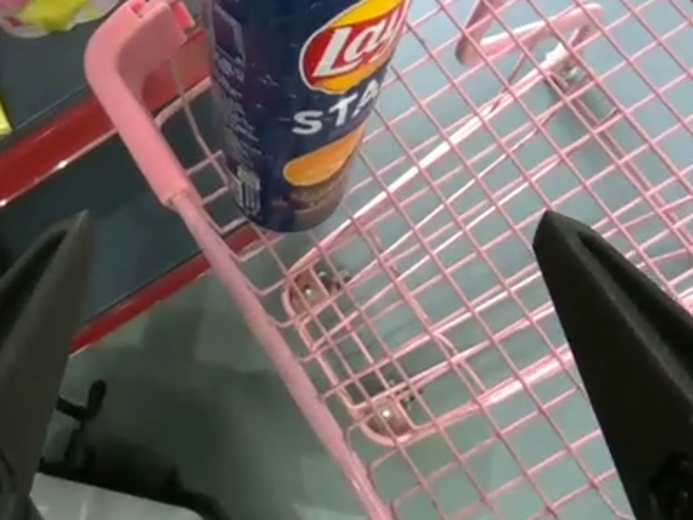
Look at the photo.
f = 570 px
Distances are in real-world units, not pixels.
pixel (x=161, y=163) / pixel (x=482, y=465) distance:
79.5 cm.
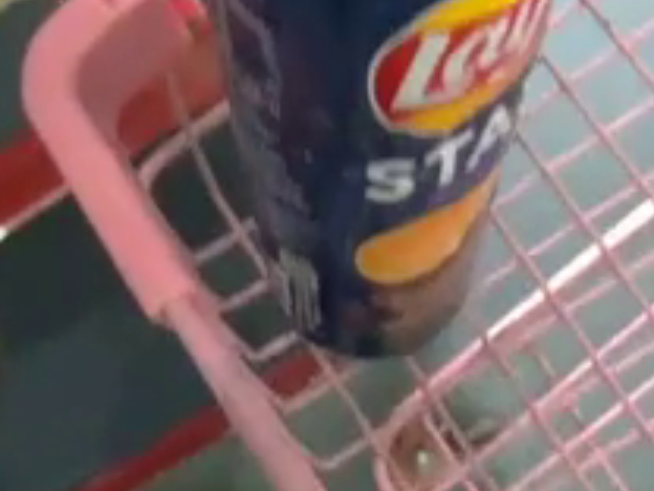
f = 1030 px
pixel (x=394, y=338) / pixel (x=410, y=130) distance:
12.0 cm.
